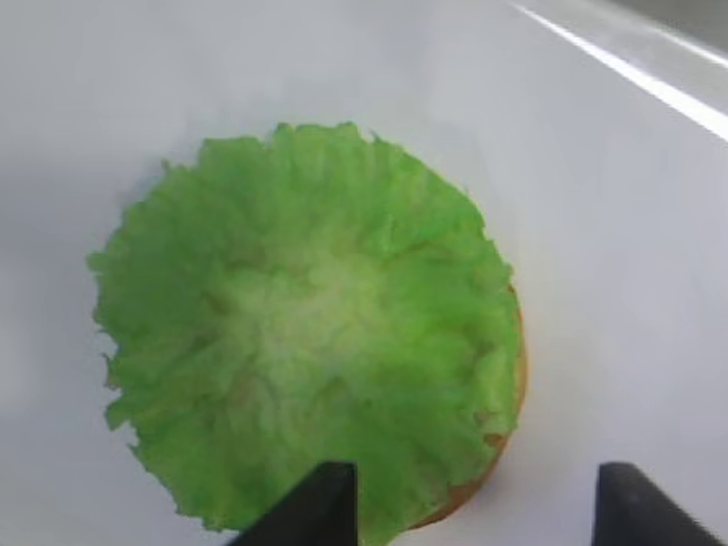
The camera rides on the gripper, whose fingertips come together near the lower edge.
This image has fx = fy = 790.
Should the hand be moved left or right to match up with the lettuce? left
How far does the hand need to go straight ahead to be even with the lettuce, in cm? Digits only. 10.2
